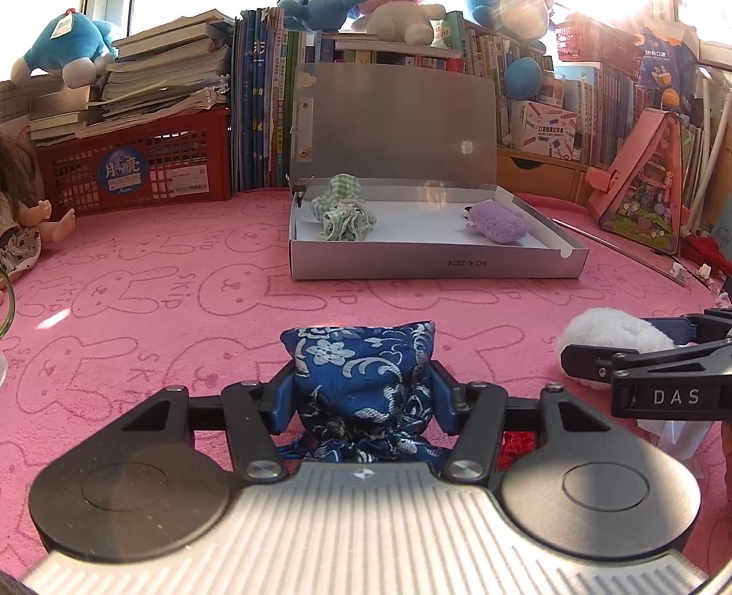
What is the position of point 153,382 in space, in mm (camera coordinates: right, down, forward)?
(-126, 56, 170)

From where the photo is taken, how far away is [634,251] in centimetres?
41.7

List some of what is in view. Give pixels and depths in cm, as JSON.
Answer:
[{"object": "blue brocade pouch", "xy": [357, 362], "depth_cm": 13.0}, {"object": "ball", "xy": [609, 334], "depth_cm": 16.6}]

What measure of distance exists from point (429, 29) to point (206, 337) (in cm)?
55.1

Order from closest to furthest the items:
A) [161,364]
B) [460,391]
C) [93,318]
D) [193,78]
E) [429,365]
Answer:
[460,391] → [429,365] → [161,364] → [93,318] → [193,78]

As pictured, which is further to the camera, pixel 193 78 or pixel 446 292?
pixel 193 78

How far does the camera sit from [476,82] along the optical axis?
1.489 feet

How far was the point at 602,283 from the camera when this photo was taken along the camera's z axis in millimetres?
314

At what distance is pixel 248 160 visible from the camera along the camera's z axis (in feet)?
1.538

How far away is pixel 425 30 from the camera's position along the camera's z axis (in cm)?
43.6

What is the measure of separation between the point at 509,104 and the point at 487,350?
53.0cm

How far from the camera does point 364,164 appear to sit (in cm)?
47.6

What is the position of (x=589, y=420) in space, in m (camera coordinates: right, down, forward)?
(0.060, 0.035, 0.072)

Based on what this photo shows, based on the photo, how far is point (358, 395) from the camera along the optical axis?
0.119 m

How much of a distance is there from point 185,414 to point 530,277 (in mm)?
311

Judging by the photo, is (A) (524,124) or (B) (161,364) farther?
(A) (524,124)

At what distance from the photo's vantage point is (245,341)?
0.211 m

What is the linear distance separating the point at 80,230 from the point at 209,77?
0.289 meters
